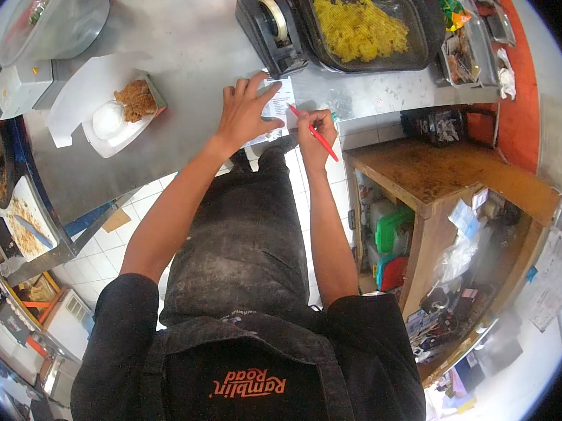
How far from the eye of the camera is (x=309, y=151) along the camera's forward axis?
395 millimetres

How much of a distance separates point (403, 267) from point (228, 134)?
1390 mm

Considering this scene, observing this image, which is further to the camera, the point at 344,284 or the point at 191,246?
the point at 191,246

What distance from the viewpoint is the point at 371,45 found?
33.3 cm

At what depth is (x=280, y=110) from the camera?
0.416 metres

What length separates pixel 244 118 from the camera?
0.360m

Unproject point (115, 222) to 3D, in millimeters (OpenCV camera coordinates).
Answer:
(-1009, 80, 1045)

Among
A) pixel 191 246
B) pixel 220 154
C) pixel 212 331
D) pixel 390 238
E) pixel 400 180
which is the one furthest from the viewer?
pixel 390 238

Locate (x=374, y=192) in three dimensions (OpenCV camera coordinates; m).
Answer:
(0.610, -0.113, 1.316)

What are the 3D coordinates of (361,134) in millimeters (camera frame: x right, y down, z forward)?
(541, -502, 1313)

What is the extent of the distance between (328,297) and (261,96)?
398 mm

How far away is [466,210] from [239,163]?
3.993ft

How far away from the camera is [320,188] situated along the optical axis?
0.411 meters

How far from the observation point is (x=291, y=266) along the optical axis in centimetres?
44.6

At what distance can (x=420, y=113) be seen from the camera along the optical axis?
1.056m

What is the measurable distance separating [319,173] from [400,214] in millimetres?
939

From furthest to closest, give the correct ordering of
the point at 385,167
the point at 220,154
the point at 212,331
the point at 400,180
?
the point at 385,167
the point at 400,180
the point at 220,154
the point at 212,331

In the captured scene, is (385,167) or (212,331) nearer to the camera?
(212,331)

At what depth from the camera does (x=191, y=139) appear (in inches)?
16.72

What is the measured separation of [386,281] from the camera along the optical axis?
1.355m

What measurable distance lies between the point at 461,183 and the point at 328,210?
0.760m

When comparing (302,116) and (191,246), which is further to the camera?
(191,246)

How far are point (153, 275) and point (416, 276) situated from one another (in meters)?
1.019
